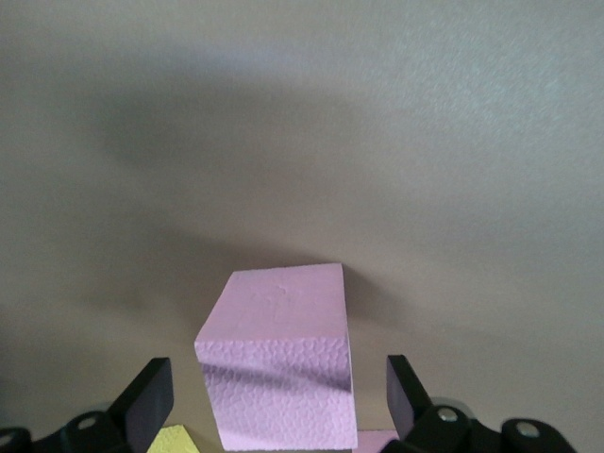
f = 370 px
The distance of the pink block at pixel (279, 363) from the point at (416, 64) is about 135 mm.
The point at (456, 129) sits 164 mm from the camera.
Of the pink block at pixel (279, 363) and the point at (128, 338), the lower depth value goes to the pink block at pixel (279, 363).
The point at (198, 104) appears at a camera distance of 169 mm.
Out of the point at (483, 337) and the point at (84, 75), closest to the camera is the point at (84, 75).
